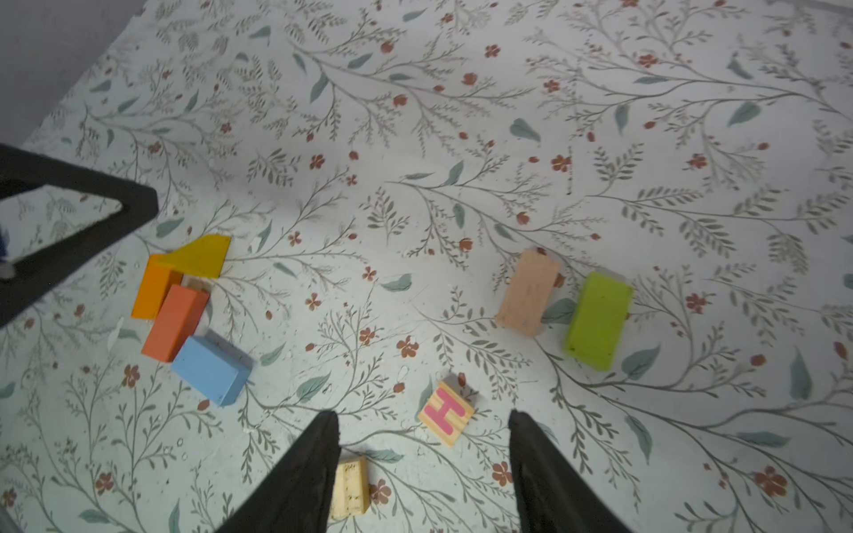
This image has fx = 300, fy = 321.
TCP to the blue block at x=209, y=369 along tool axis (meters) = 0.121
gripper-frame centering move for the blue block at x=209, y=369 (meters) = left 0.175 / down 0.099
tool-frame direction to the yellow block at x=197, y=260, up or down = down
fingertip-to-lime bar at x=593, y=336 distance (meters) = 0.166
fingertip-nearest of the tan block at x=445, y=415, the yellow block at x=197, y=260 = tan block
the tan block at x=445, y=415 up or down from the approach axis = down
